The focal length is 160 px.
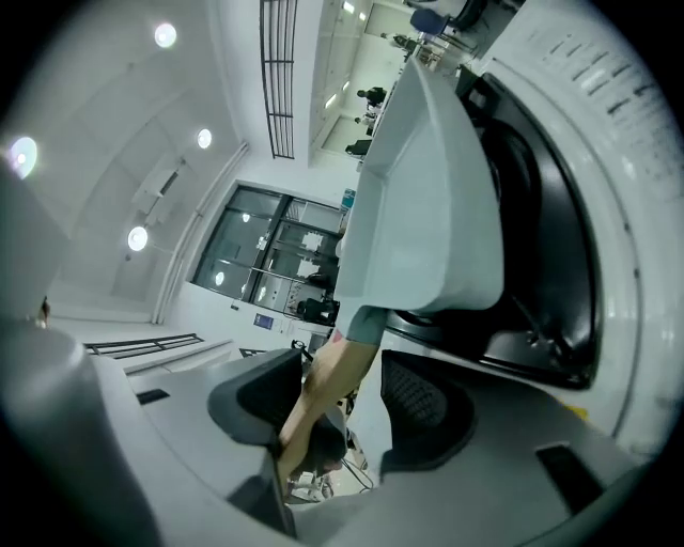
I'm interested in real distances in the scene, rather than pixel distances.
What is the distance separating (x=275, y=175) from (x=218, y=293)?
4.202 meters

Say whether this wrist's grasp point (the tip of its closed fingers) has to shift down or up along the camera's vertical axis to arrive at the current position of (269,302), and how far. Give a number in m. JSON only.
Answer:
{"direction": "down", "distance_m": 0.815}

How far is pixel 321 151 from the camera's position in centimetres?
538.9

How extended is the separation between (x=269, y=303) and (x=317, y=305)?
5.473ft

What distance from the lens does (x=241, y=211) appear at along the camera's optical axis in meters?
4.803

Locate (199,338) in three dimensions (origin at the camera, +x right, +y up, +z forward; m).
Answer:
(-3.896, -1.794, 3.386)

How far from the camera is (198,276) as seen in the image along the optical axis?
4049 millimetres

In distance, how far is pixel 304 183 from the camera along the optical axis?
500.8cm

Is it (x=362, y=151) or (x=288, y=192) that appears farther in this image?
(x=288, y=192)

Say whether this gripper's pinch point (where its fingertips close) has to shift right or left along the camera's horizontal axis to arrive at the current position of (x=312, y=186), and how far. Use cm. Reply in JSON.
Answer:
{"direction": "left", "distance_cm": 98.5}

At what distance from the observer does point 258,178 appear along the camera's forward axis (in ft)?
15.479

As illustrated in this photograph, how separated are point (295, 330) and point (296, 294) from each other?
103.6cm

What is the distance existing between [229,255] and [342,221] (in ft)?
12.462

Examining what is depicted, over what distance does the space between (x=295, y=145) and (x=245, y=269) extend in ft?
13.895

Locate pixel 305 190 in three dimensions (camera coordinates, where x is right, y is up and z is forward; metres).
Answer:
(-1.223, 2.717, 4.959)

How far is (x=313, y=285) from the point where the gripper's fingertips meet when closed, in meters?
4.685

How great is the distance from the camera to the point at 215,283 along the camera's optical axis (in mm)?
4140

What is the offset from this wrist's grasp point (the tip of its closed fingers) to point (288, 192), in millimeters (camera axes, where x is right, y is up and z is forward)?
(-1833, 2774, 4934)

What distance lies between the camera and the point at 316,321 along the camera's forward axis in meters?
3.820

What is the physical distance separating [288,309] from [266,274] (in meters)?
1.247

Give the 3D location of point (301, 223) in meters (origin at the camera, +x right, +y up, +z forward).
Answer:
(-1.321, 1.607, 5.121)

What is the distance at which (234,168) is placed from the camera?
458.7 cm

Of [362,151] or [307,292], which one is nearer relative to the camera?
[362,151]

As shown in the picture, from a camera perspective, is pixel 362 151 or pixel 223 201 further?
pixel 223 201

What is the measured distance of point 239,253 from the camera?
4.526m
